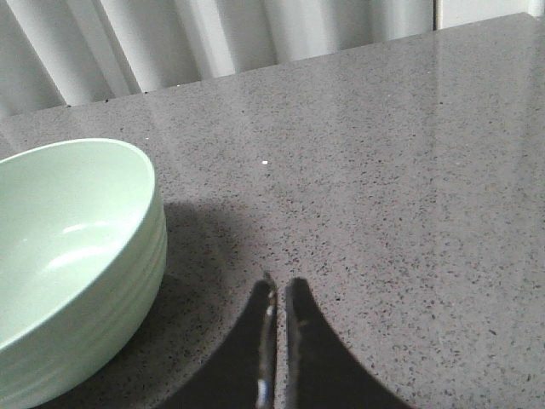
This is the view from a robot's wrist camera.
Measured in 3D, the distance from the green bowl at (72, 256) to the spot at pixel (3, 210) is 6 cm.
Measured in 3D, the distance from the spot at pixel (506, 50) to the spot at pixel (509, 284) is 33 cm.
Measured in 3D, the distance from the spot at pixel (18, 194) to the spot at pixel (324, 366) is 33 cm.
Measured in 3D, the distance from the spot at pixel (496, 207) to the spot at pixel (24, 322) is 34 cm.
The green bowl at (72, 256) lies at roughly 33 cm from the camera.
